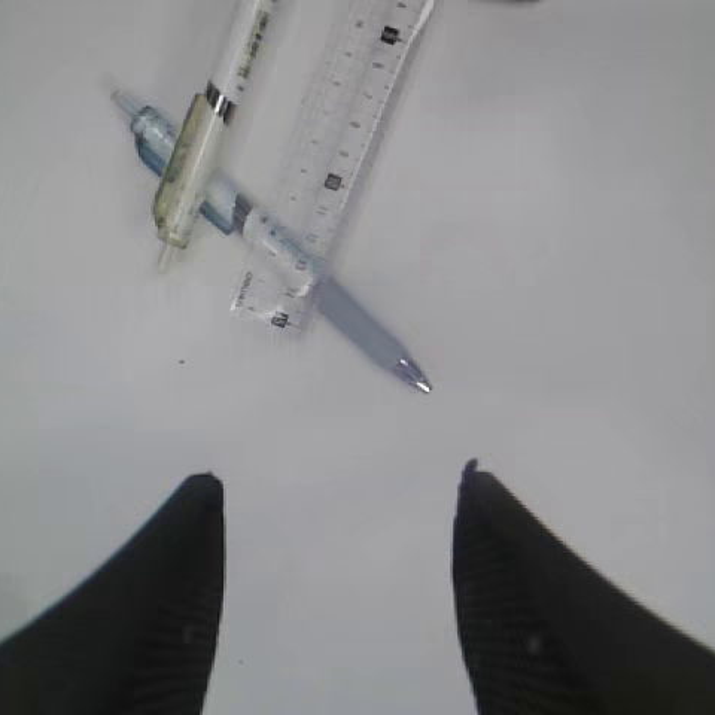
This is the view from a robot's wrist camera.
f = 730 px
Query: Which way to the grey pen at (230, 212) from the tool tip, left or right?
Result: Left.
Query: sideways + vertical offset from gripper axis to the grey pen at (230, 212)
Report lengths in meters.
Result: Left by 0.036 meters, up by 0.022 meters.
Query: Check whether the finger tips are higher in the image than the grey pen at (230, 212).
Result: No.
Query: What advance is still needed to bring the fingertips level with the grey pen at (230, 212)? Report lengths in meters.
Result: 0.148 meters.
